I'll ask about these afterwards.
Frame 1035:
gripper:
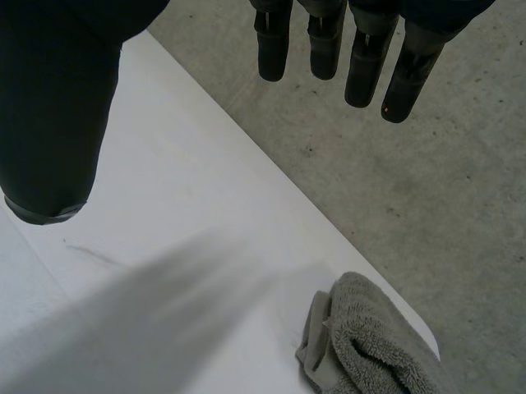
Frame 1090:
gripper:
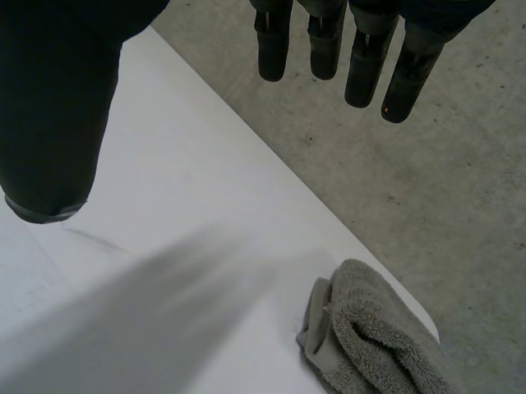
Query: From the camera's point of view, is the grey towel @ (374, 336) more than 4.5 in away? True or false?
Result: true
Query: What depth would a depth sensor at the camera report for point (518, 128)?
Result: It's about 21.2 in away.
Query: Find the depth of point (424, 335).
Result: About 13.0 in.
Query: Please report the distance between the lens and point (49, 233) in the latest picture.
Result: About 8.9 in from the camera.
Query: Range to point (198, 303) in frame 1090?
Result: 10.7 in, roughly.
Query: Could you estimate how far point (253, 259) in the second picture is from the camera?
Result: Estimated at 14.5 in.
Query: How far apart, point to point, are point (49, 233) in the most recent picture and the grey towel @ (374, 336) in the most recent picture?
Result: Straight line: 10.5 in.
